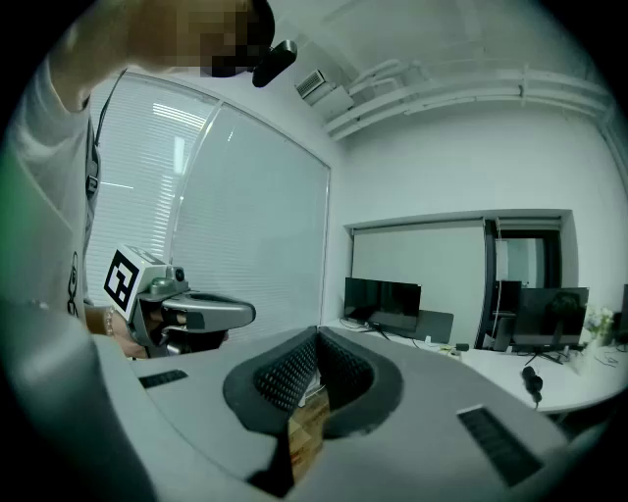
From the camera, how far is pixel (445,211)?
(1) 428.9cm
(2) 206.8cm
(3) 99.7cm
3
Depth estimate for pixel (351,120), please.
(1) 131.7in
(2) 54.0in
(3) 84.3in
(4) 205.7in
2
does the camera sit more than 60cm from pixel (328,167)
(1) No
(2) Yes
2
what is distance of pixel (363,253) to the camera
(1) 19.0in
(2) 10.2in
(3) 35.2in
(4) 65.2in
4
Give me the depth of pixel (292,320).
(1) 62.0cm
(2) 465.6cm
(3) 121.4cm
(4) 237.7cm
3
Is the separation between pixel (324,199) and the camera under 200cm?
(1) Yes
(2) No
1
